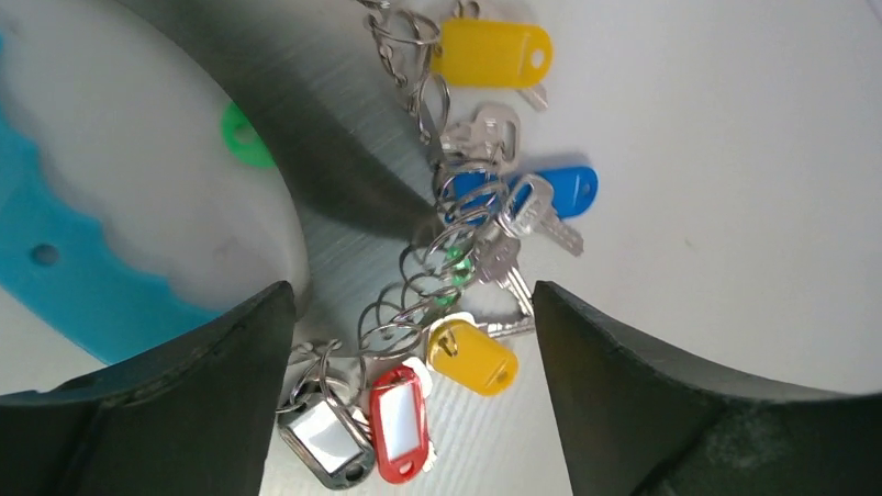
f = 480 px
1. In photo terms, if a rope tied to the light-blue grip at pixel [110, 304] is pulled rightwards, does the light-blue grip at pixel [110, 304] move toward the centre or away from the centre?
toward the centre
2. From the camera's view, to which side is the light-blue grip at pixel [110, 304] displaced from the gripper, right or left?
left
